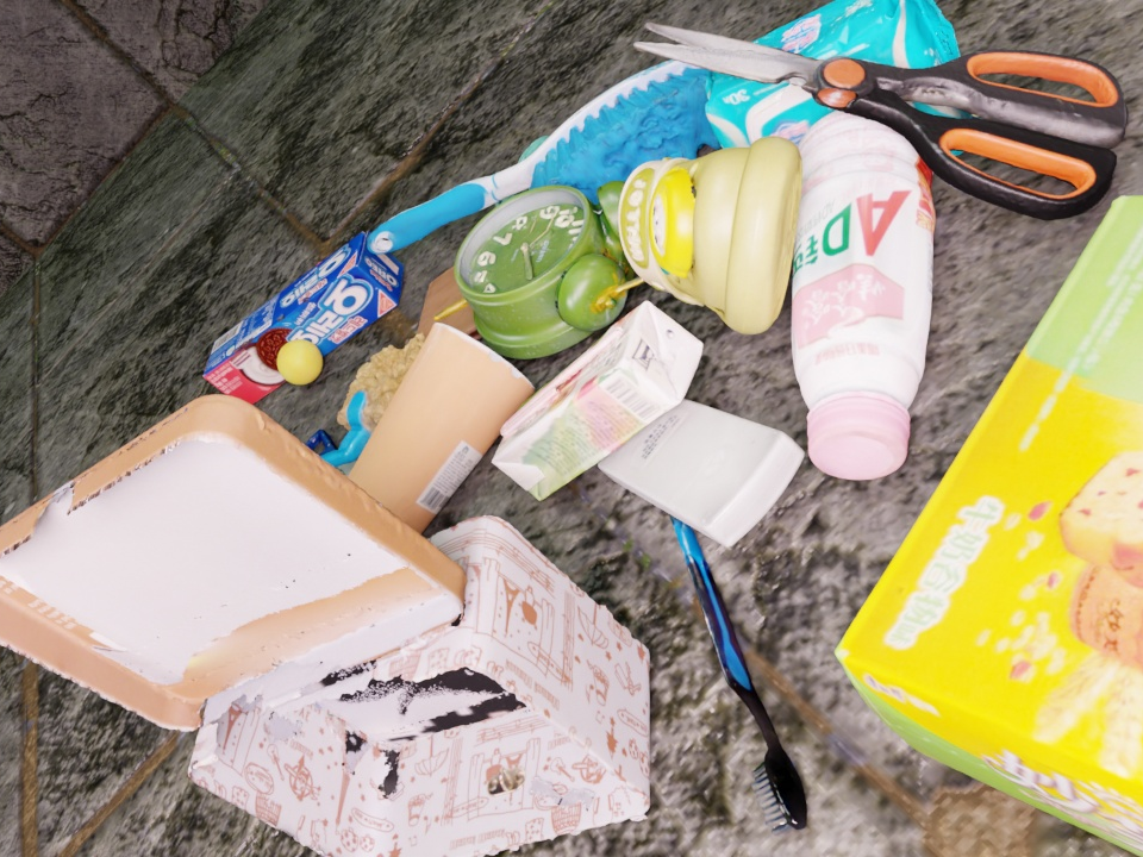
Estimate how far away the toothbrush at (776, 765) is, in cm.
47.4
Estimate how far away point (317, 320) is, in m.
0.97
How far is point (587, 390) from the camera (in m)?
0.57
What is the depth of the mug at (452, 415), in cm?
69.8
